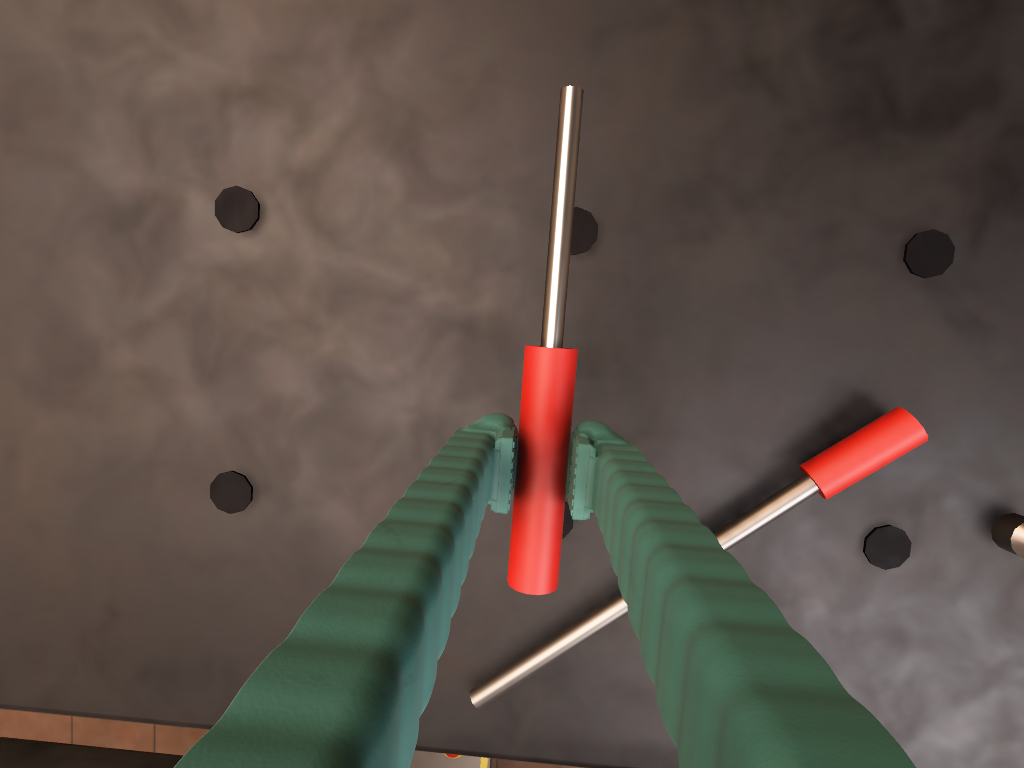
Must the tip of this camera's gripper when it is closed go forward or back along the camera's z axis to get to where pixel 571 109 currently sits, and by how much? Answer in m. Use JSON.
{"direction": "back", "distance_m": 0.024}

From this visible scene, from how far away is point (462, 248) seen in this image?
0.430 m

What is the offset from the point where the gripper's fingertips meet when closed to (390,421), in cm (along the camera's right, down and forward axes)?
(-11.4, -1.3, 14.6)

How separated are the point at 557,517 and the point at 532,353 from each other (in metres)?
0.087

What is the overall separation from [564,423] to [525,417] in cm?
2.0

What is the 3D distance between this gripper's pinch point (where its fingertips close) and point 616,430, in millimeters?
154

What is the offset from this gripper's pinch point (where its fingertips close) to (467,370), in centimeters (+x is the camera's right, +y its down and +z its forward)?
(-5.2, -5.3, 13.9)

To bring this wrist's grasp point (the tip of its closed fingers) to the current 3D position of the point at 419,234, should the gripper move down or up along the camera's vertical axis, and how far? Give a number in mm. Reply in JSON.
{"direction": "up", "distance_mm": 159}

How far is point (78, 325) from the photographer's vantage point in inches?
17.70

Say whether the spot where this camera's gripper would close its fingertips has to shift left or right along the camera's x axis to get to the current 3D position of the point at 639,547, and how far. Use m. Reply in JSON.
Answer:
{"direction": "right", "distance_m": 0.020}

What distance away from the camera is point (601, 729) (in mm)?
463

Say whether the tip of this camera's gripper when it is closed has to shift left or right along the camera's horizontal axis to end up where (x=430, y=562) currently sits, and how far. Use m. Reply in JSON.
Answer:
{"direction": "left", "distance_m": 0.035}

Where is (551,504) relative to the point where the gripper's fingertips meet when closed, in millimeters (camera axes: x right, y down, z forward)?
(4, 20, -11)

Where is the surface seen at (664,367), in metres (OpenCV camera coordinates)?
(0.119, -0.013, 0.432)

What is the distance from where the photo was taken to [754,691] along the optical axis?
0.088 m

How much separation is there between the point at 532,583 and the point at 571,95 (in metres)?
0.250

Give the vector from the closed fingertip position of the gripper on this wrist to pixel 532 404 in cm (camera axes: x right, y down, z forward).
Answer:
(-0.6, -3.2, -1.5)

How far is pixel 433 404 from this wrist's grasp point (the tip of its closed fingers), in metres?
0.166

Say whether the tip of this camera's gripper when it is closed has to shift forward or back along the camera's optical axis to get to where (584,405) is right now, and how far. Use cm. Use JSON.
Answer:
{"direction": "forward", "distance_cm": 13.8}

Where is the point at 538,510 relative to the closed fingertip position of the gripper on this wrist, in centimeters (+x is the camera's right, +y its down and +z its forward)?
(-0.3, 2.3, -1.2)
